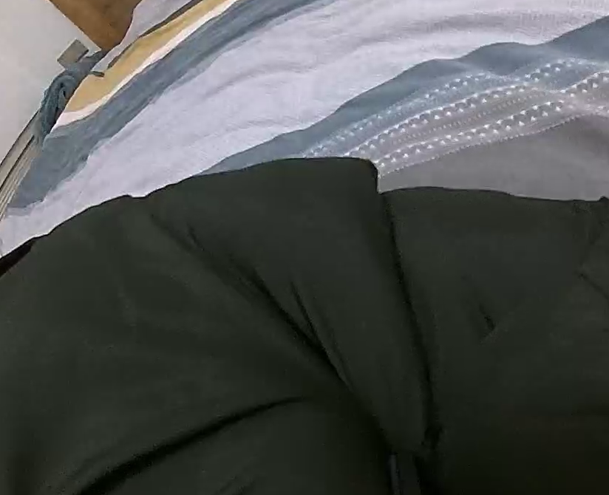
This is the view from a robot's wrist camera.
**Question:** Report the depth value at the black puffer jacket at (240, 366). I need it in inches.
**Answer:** About 4.6 inches

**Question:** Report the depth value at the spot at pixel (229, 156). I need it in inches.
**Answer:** About 16.3 inches

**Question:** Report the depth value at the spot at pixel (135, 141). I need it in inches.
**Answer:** About 25.0 inches

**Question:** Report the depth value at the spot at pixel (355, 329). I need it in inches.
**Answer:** About 5.1 inches

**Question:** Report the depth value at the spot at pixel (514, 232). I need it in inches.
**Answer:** About 5.8 inches

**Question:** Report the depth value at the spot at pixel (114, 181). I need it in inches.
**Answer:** About 23.3 inches

